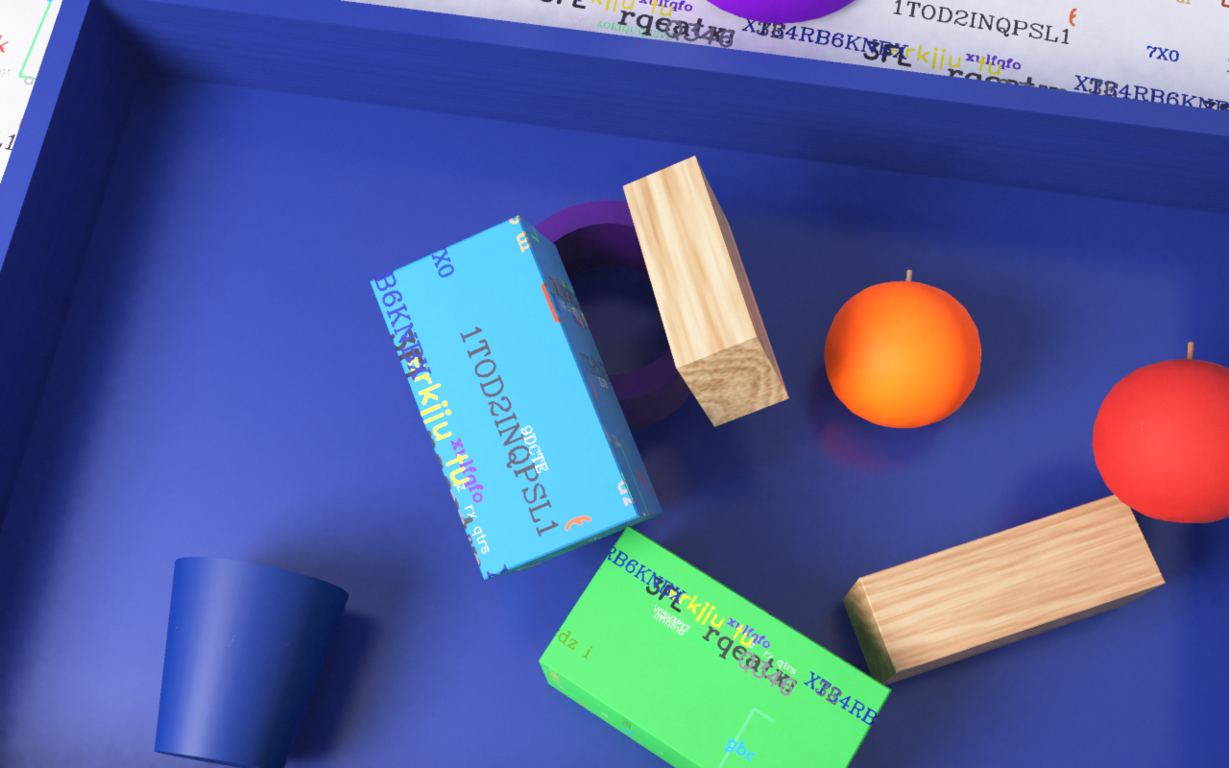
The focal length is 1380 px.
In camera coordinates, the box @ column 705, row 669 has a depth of 553 millimeters.
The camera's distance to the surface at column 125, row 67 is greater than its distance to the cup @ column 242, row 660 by 152 millimeters.
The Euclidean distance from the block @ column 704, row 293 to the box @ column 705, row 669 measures 151 millimeters.
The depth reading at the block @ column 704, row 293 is 560 millimeters.
